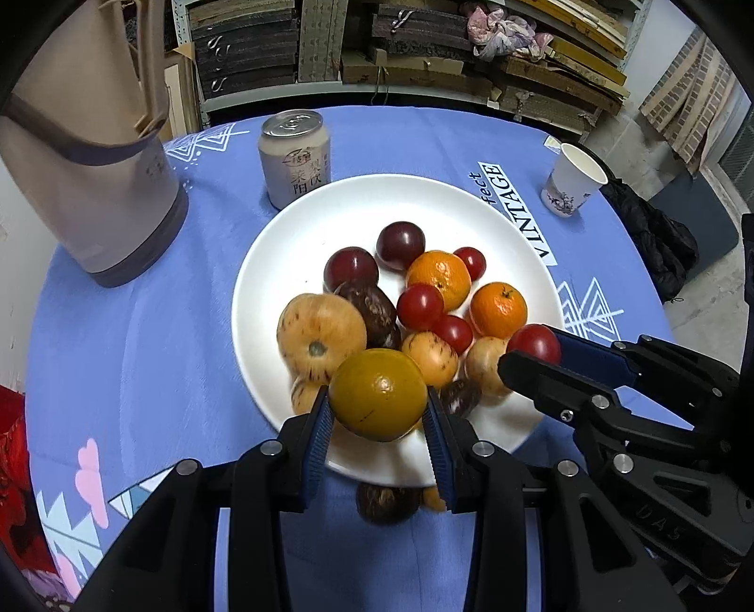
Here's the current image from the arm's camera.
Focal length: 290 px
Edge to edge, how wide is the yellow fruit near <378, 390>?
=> 3.5cm
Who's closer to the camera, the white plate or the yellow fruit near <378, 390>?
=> the yellow fruit
